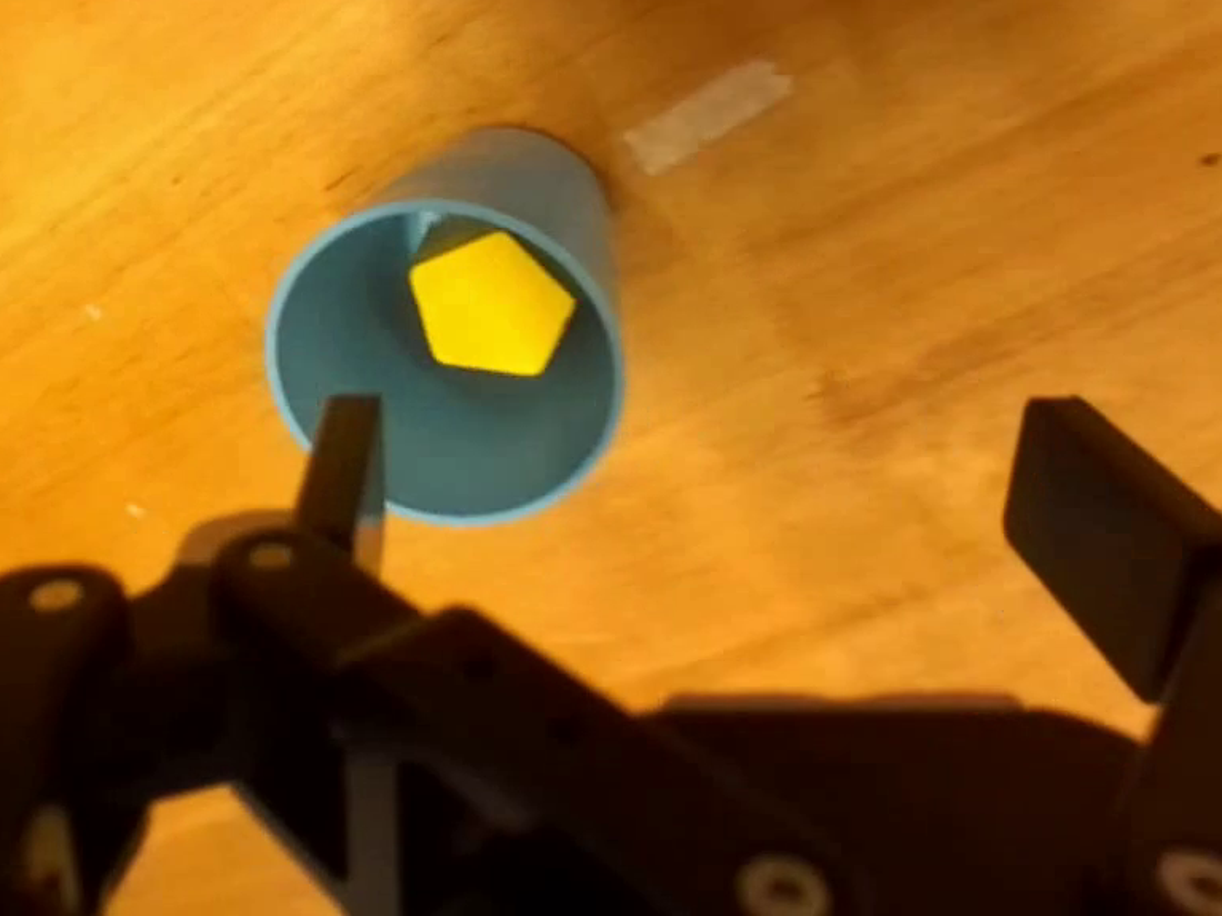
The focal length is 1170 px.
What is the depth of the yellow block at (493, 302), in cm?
29.5
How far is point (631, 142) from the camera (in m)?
0.329
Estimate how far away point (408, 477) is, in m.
0.277
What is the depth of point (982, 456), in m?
0.356
